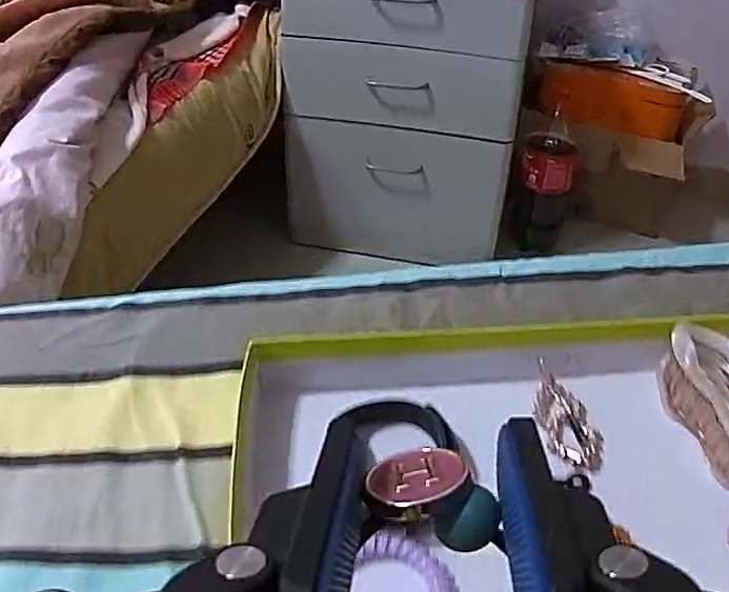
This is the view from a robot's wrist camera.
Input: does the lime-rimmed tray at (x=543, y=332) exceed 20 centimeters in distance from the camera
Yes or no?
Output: yes
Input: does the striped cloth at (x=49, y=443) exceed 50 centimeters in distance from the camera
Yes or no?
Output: no
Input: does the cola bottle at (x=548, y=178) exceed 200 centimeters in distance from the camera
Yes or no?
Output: no
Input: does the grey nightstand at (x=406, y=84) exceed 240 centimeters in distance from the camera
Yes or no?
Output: no
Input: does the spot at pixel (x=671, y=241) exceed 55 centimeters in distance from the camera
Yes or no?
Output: yes
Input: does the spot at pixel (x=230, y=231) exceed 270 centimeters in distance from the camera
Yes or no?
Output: no
